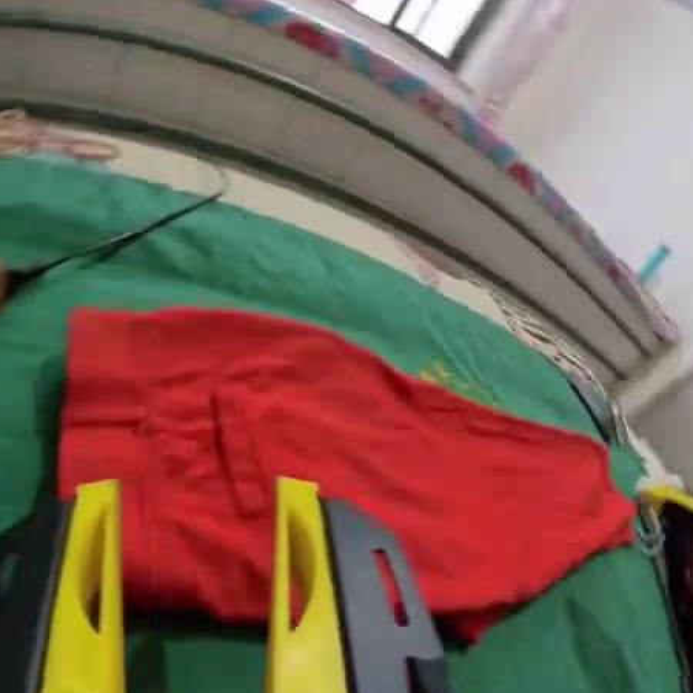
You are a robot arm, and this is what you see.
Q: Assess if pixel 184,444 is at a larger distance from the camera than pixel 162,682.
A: Yes
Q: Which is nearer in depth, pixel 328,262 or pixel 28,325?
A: Pixel 28,325
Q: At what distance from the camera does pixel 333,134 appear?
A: 44.8 inches
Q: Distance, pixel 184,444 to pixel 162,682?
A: 5.5 inches
